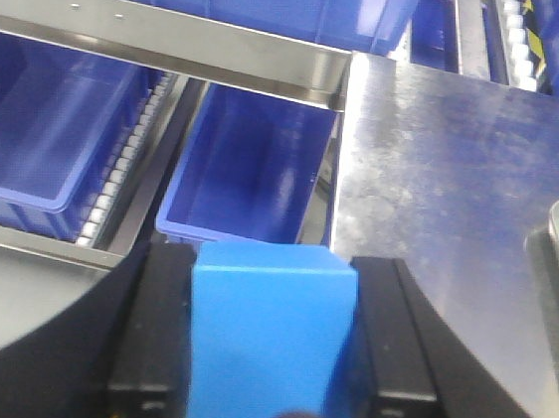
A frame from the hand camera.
<question>How far is the blue block at (x=271, y=337) from me, looking through this camera, in metres?</question>
<answer>0.101</answer>
<question>Would you say the steel rail at (x=154, y=34) is behind the steel tabletop at (x=442, y=163), depth-wise, from the camera's view? Return a boolean.</question>
<answer>true</answer>
<question>which of point (x=119, y=94) and point (x=3, y=97) does the camera see from farther away</question>
<answer>point (x=3, y=97)</answer>
<question>If I'm looking through this camera, how far away is point (x=419, y=384), in metres?</question>
<answer>0.079</answer>
